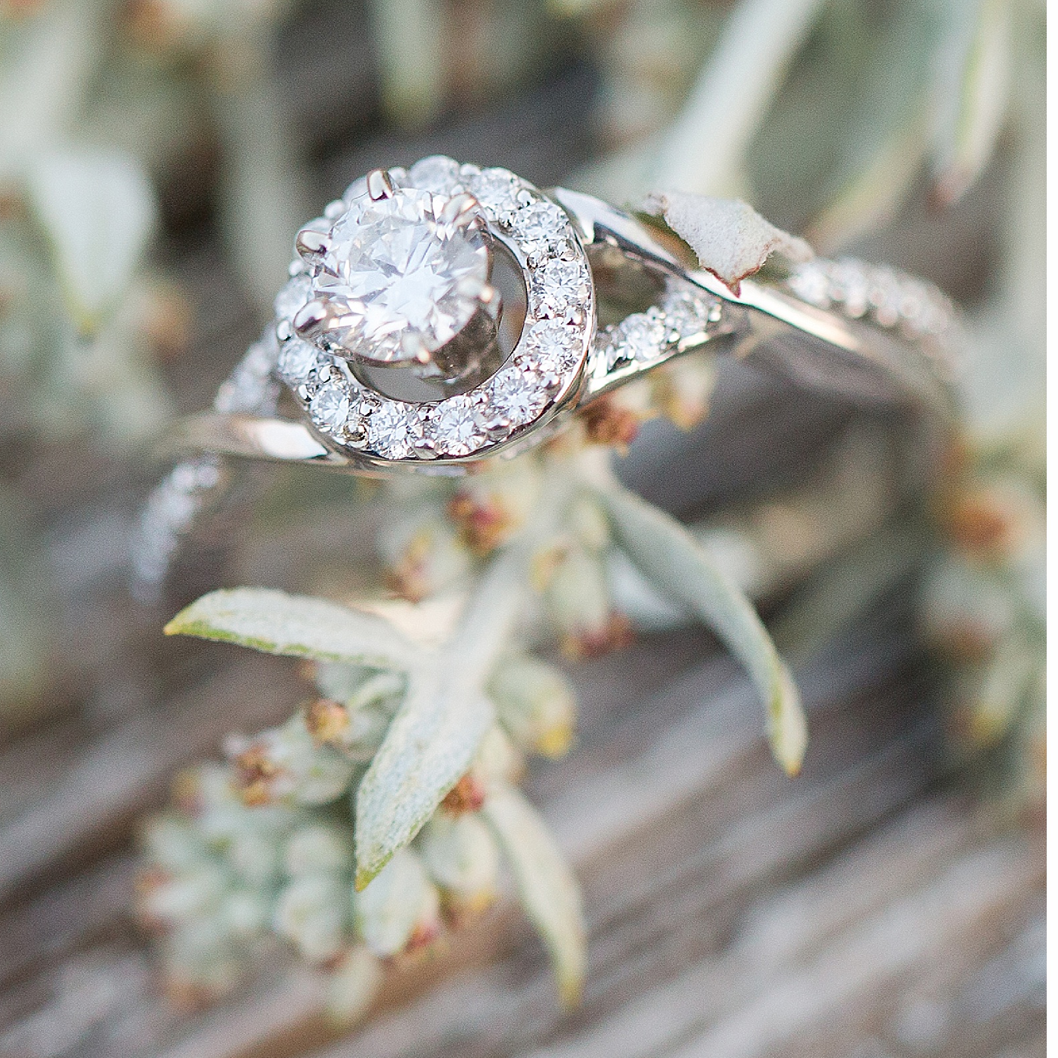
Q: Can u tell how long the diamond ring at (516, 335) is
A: about 0.021 m
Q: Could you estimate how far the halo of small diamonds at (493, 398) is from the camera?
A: about 0.053 m
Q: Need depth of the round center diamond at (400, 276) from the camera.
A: about 0.053 m
